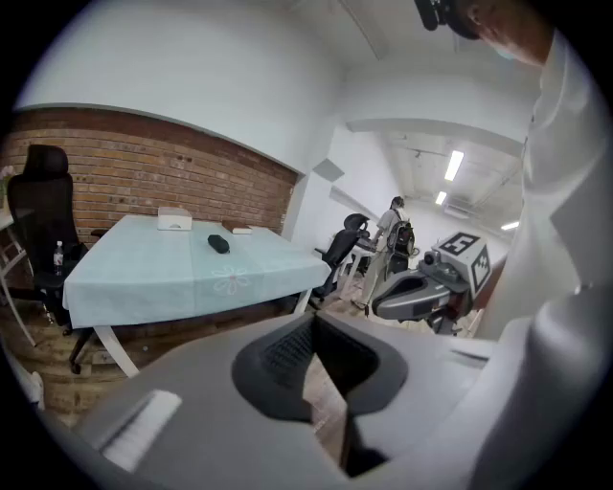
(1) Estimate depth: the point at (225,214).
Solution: About 45.0 in.
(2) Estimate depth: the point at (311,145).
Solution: About 52.6 in.
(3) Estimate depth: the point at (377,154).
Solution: About 95.1 in.
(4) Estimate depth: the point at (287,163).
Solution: About 48.5 in.
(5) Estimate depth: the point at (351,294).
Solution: About 84.6 in.
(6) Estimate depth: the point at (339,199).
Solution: About 89.4 in.
